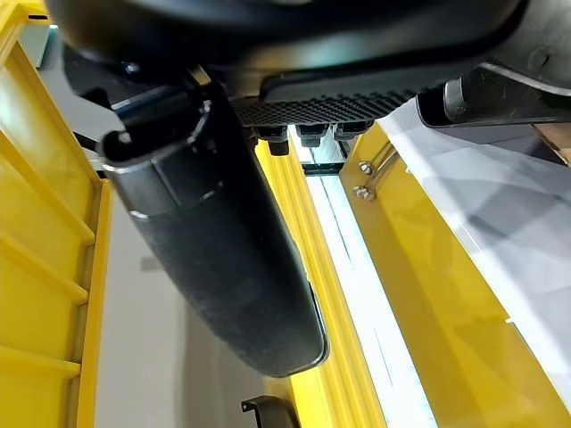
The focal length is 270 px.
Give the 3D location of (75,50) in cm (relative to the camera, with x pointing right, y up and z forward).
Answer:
(-3.4, 2.8, 4.4)

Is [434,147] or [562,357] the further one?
[434,147]

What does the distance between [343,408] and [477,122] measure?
0.889 feet

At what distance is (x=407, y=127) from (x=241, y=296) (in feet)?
0.952

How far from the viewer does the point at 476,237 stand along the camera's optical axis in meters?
0.215

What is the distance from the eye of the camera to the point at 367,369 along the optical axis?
236mm

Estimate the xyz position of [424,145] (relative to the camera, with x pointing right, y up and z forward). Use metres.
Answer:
(0.142, 0.078, 0.274)

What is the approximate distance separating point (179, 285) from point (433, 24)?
2.82 inches

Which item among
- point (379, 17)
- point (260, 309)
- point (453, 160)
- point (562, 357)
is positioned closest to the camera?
point (379, 17)

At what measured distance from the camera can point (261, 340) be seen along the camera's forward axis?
74mm

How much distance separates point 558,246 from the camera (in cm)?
20.0

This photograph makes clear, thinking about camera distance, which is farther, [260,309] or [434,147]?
[434,147]

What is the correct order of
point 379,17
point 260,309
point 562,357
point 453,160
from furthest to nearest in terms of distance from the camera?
point 453,160 > point 562,357 > point 260,309 > point 379,17

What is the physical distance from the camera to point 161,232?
5.5cm

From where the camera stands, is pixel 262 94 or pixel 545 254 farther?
pixel 545 254

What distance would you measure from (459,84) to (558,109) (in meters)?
0.092

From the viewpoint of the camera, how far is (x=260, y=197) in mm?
60

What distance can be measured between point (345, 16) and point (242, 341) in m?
0.073

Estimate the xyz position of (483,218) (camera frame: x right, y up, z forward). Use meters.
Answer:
(0.165, 0.003, 0.224)

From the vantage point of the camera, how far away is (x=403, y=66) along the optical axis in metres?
0.049

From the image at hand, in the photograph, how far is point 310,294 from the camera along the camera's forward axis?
0.263ft

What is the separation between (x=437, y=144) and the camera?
0.894 feet
